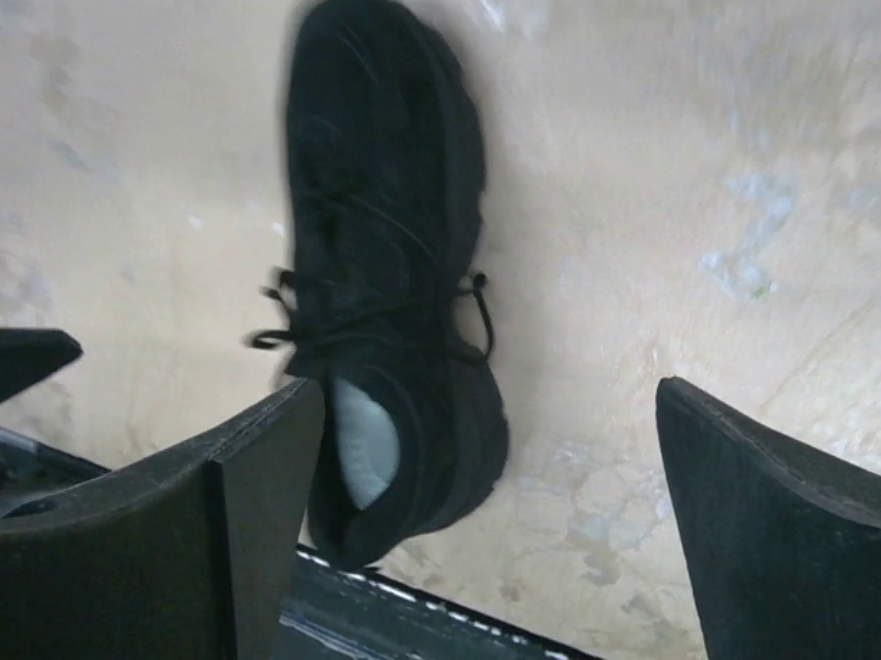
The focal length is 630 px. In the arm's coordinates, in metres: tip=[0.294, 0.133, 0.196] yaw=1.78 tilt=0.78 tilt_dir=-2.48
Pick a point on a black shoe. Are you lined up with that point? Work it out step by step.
Black shoe: pixel (387, 171)
Spot straight below the gripper: (633, 285)
Offset right in the image ≈ -0.099 m
Offset up in the image ≈ 0.055 m
Image right, in the arm's axes = (cos(yaw), sin(yaw)) = (cos(1.78), sin(1.78)) = (-0.208, 0.978)
Image up, in the arm's axes = (-sin(yaw), cos(yaw)) = (-0.978, -0.208)
Move = offset right × image right + offset up × image up = -0.099 × (-0.208, 0.978) + 0.055 × (-0.978, -0.208) = (-0.033, -0.108) m
Goal = tip + move = (0.294, 0.133) + (-0.033, -0.108) = (0.261, 0.025) m
Length of the move = √((-0.033)² + (-0.108)²) = 0.113 m
Lined up (within 0.02 m)? 0.113 ≥ 0.02, so no
